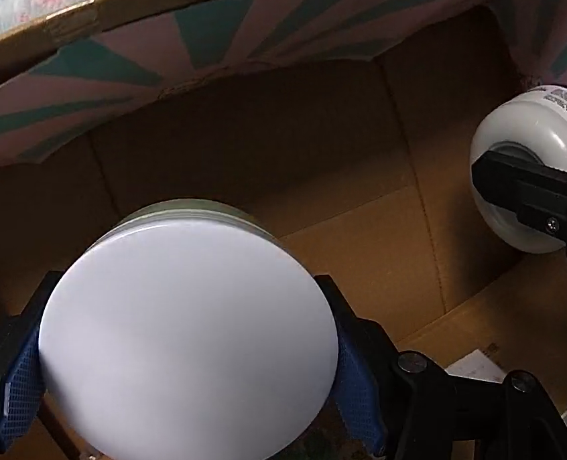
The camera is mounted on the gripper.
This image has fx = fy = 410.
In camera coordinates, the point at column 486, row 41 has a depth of 19 centimeters.
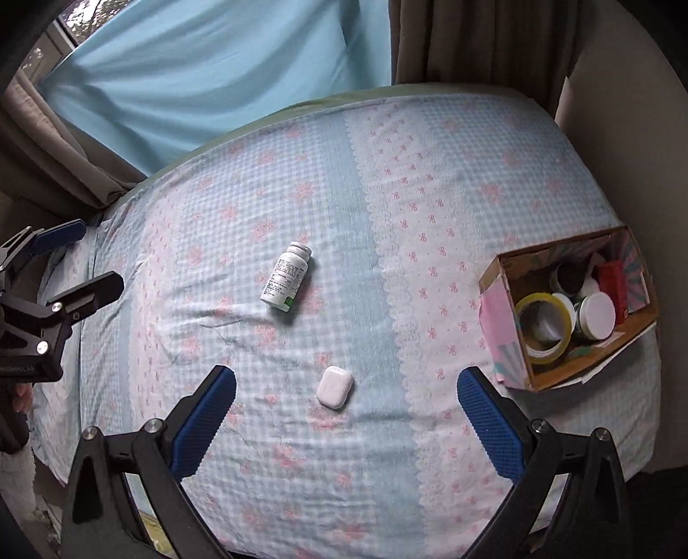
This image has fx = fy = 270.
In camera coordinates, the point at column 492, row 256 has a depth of 38 centimeters.
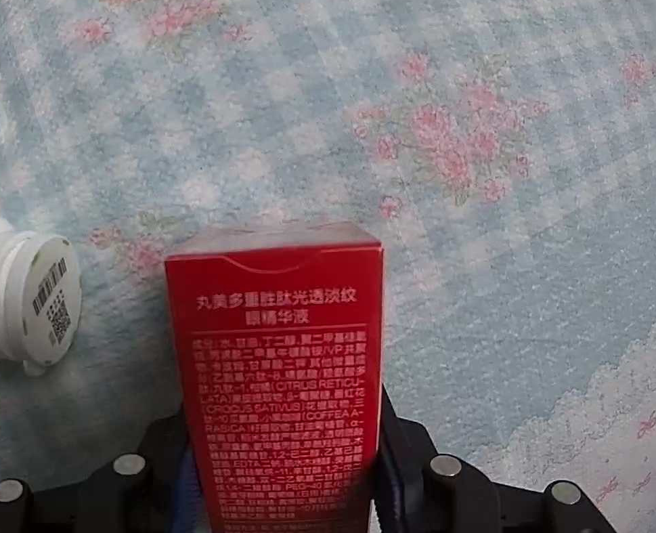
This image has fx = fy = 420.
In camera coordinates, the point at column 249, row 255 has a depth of 7 centimeters.
